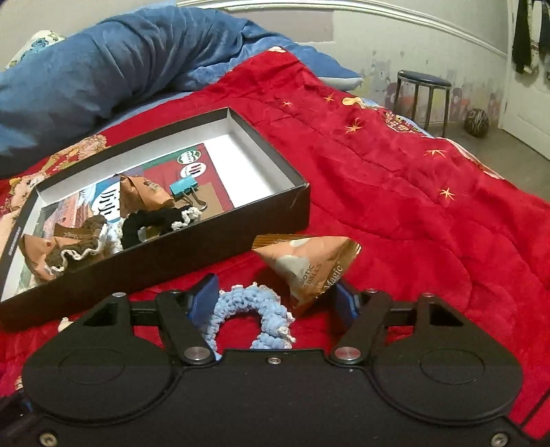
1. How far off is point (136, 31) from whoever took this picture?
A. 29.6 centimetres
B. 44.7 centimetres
B. 44.7 centimetres
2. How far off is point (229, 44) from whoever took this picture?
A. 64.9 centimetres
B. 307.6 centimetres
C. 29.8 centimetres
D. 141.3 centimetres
A. 64.9 centimetres
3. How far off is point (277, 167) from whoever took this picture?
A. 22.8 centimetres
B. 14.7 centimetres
A. 22.8 centimetres
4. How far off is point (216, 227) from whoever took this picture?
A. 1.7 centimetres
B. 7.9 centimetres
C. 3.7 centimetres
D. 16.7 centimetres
D. 16.7 centimetres
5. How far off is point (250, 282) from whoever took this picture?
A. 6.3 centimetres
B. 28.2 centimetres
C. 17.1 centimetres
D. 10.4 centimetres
C. 17.1 centimetres
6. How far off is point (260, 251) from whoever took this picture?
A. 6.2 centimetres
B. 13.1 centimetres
B. 13.1 centimetres
